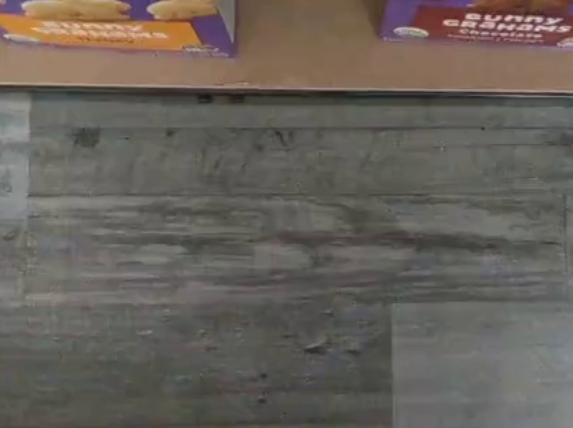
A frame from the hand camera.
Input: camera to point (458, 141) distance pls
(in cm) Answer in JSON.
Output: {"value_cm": 57.9}
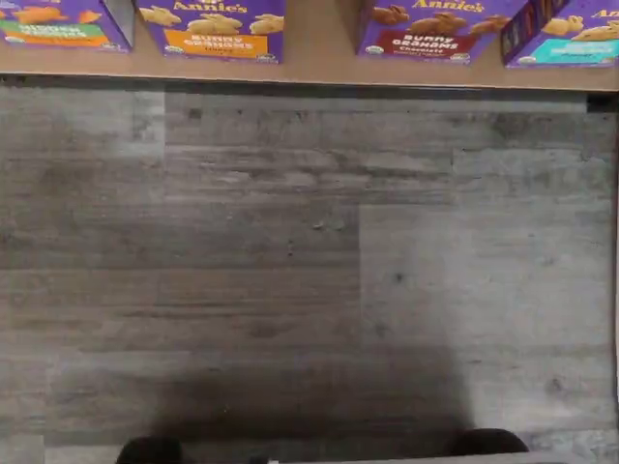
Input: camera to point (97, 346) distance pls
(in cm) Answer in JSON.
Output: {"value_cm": 72.1}
